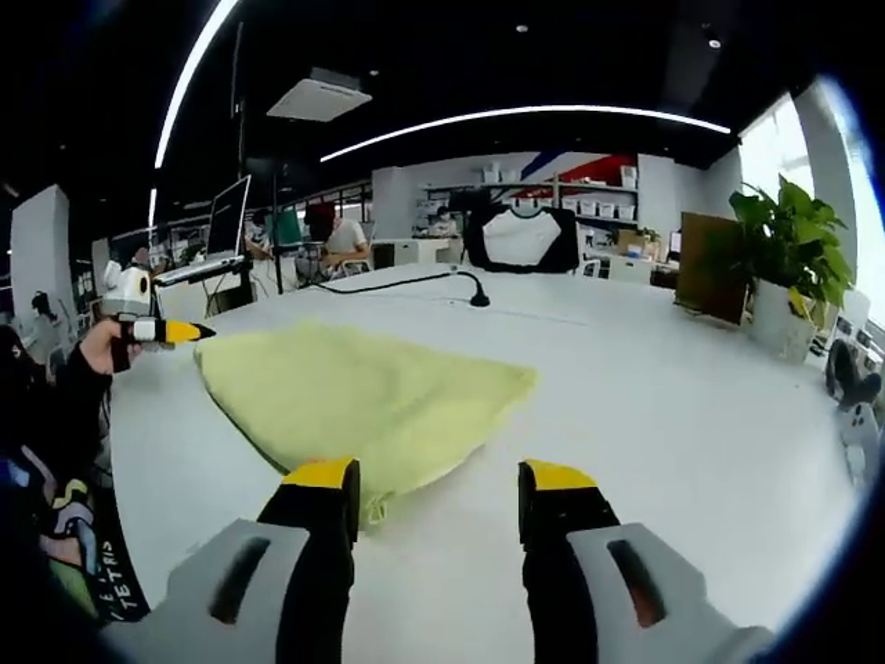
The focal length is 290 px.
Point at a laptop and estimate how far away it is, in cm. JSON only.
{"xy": [228, 206], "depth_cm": 69.6}
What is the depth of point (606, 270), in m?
2.466
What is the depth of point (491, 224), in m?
1.158
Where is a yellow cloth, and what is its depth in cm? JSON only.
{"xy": [311, 390], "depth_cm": 25.7}
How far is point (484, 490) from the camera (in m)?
0.152
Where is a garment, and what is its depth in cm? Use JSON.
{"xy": [349, 235], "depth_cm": 230.8}
